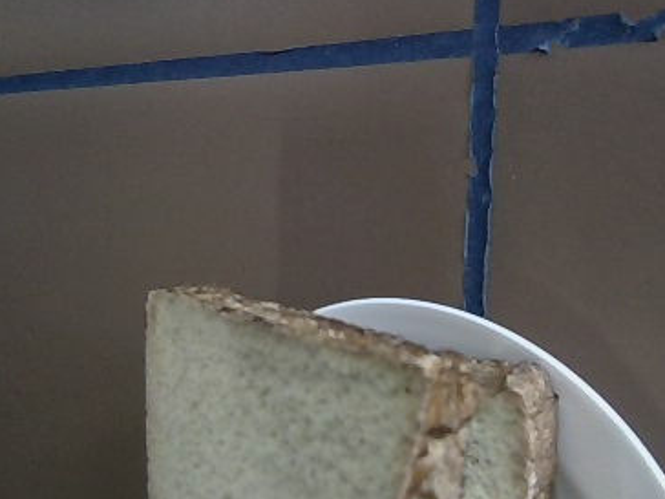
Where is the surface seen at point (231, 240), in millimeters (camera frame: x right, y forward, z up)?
(-45, 374, 4)

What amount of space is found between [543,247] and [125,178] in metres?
0.218

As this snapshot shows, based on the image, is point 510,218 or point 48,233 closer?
point 510,218

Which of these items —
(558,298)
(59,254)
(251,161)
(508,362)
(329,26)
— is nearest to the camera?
(508,362)

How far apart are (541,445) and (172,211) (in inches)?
8.37

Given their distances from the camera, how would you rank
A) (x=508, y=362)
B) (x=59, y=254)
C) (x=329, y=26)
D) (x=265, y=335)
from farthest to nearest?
(x=59, y=254), (x=329, y=26), (x=508, y=362), (x=265, y=335)

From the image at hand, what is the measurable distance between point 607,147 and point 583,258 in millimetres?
37

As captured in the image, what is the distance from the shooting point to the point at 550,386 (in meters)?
0.254

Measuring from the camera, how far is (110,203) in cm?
42.1

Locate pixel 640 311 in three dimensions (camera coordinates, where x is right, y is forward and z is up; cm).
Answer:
(9.8, 27.1, -2.0)

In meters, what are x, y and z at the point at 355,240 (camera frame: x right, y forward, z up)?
(0.009, 0.335, 0.004)

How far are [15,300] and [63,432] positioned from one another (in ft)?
0.263

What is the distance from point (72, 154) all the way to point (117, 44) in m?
0.064

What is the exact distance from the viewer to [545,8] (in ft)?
0.947

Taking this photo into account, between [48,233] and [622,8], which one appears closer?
[622,8]

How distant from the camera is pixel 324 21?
0.344 m

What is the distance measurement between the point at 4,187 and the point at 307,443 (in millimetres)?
367

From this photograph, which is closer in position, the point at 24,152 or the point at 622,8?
the point at 622,8

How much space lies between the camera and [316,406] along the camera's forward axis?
16.4 centimetres

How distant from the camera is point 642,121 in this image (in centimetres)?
27.0

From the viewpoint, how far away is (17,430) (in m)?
0.466

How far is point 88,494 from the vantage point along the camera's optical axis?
0.430 metres

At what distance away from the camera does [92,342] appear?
429 mm
